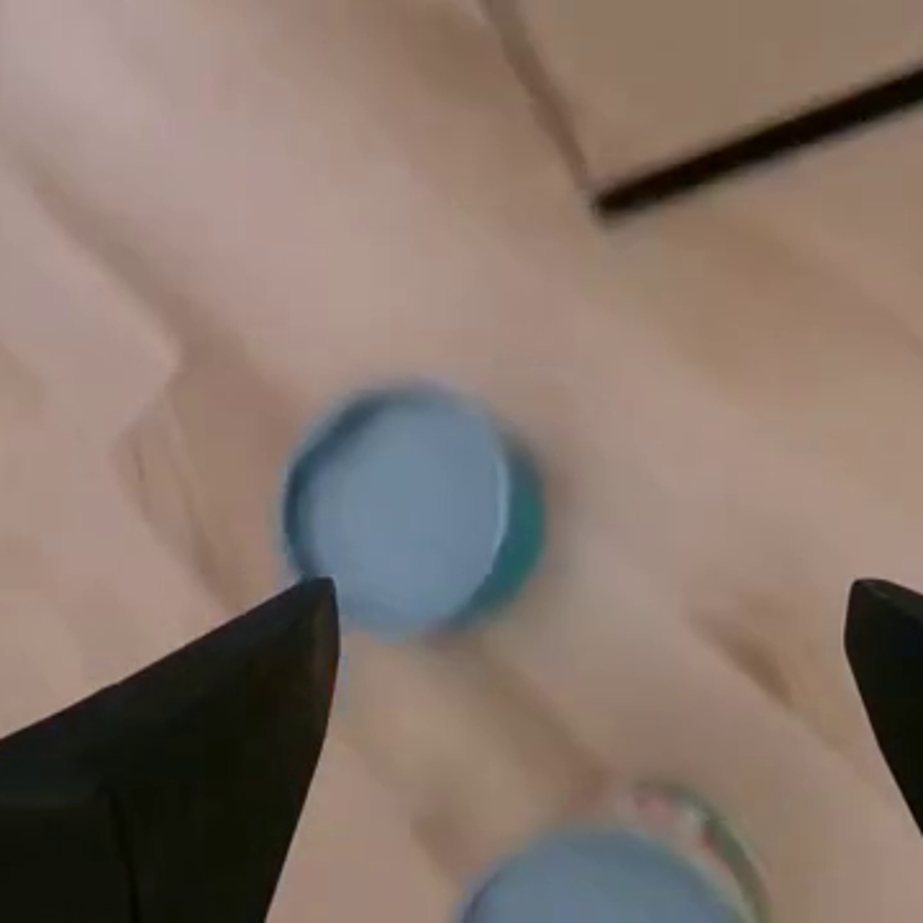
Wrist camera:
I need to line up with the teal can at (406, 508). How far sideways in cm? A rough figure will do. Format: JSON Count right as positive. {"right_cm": -4}
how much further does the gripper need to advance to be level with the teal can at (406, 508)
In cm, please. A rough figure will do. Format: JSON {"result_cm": 10}
